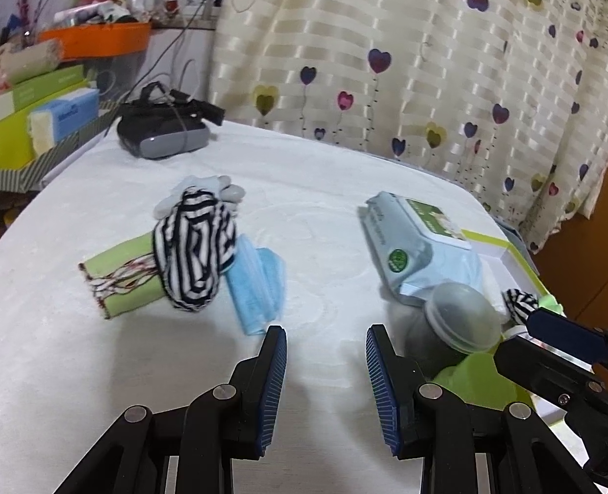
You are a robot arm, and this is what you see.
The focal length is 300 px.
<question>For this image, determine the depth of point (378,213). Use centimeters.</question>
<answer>Somewhere near 34.1 centimeters.</answer>
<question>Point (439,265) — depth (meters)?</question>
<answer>It's 0.251 meters away.</answer>
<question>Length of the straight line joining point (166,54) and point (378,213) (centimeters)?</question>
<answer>Close to 71.0 centimeters.</answer>
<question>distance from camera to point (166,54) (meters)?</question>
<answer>I'd say 0.619 meters.</answer>
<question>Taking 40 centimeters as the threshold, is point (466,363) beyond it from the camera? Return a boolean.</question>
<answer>False</answer>
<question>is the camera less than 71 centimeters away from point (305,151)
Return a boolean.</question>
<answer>True</answer>
